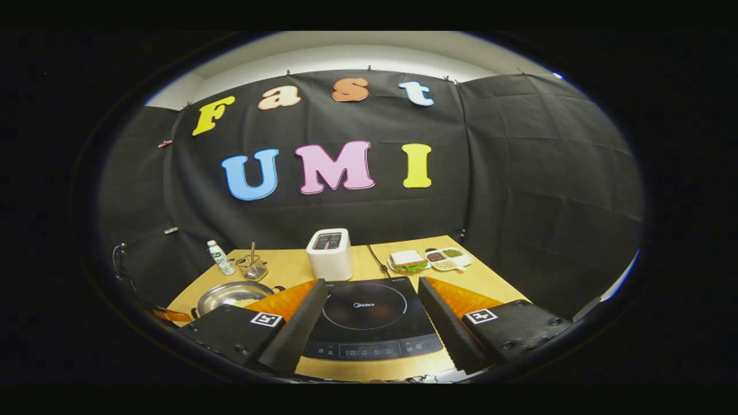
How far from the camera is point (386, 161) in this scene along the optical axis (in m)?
0.770

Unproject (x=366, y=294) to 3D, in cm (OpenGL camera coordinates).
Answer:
(-0.6, -21.1, -41.2)

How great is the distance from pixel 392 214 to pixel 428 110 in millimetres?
686

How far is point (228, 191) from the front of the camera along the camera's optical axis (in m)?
0.701

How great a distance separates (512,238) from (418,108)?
0.919 m

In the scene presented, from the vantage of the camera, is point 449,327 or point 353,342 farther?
point 353,342

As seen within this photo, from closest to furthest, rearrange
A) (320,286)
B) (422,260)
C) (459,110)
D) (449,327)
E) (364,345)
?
(449,327)
(320,286)
(364,345)
(422,260)
(459,110)

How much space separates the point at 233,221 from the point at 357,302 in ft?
2.891

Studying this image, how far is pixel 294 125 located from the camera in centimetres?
65.2

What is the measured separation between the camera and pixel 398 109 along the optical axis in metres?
0.678

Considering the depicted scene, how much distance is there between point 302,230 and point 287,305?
0.803 m

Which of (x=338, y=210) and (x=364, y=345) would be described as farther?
(x=338, y=210)

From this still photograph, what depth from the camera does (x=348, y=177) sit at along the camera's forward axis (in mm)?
773

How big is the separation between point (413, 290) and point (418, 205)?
564 millimetres

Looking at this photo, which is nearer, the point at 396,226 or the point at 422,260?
the point at 422,260

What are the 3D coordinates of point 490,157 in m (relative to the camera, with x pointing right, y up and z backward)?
(0.654, 0.393, -0.688)

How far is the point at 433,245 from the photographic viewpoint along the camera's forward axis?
739 mm

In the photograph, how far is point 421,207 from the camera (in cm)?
87.4

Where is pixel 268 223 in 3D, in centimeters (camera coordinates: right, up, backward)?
(-52.8, -1.1, -80.6)

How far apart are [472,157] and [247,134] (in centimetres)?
124.2

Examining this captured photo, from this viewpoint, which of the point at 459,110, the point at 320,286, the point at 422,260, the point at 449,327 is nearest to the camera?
the point at 449,327

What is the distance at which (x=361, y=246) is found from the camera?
800 millimetres

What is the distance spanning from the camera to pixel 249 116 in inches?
22.37
